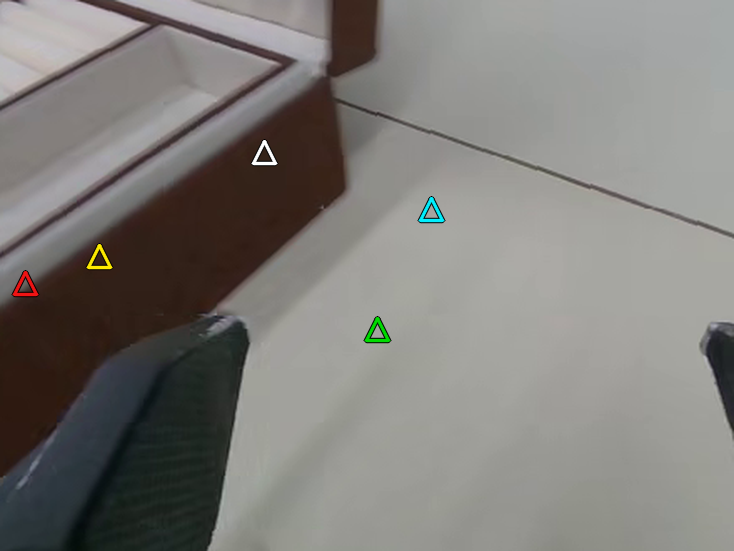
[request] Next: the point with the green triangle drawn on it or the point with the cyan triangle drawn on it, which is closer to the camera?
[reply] The point with the green triangle drawn on it is closer.
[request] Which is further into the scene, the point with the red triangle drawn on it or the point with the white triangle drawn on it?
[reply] The point with the white triangle drawn on it, it's more distant.
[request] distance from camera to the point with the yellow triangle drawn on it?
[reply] Somewhere near 18.3 cm.
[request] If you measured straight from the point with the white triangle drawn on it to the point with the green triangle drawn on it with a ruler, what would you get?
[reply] It's about 6.9 cm.
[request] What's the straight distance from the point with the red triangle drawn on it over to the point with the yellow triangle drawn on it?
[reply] It comes to 2.0 cm.
